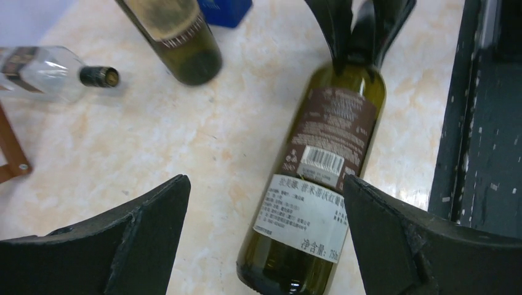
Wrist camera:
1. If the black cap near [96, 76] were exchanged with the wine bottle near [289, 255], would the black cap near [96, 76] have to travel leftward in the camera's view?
no
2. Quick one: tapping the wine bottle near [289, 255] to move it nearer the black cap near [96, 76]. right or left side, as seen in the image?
right
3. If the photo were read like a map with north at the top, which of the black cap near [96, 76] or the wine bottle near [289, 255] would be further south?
the wine bottle
